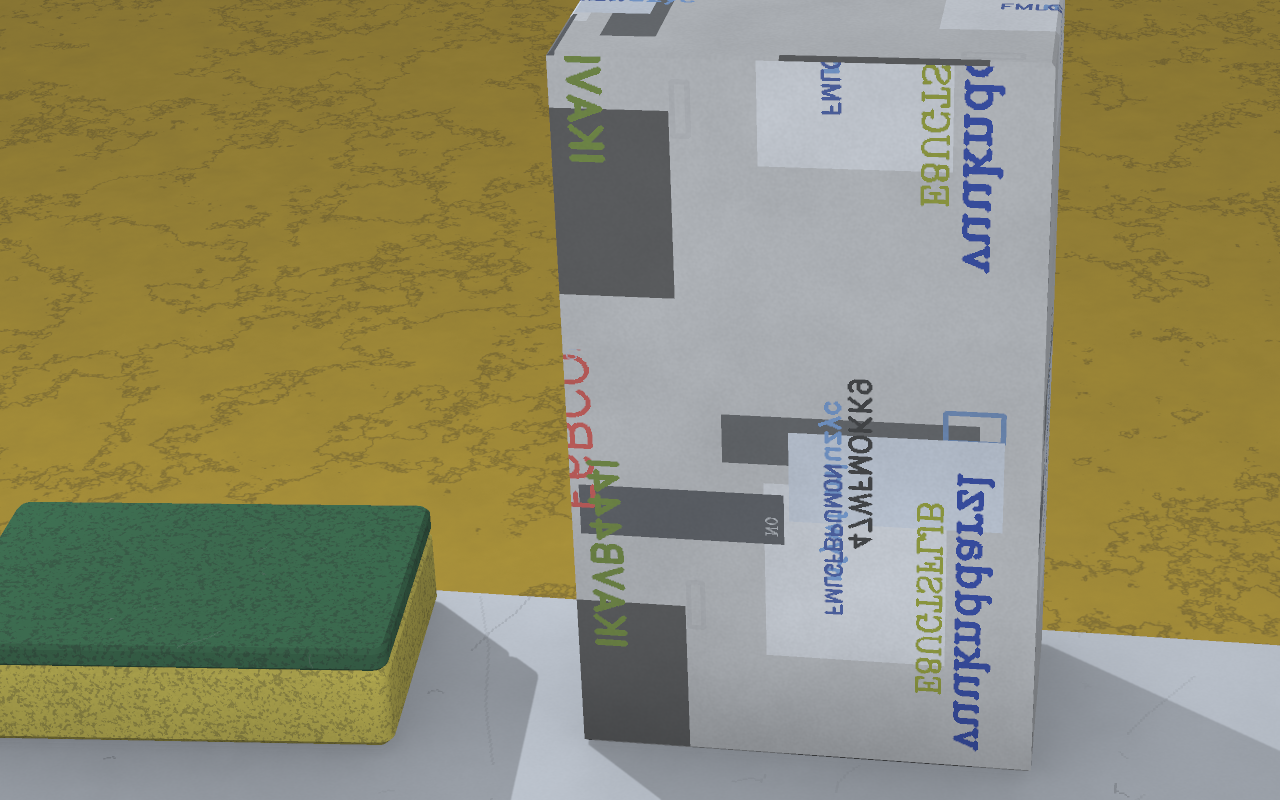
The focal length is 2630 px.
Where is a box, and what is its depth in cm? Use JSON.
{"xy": [809, 369], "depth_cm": 56.5}
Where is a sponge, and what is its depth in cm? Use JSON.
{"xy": [212, 621], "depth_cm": 62.2}
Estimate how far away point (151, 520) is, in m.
0.668
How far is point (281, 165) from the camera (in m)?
2.945
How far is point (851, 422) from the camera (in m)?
0.569
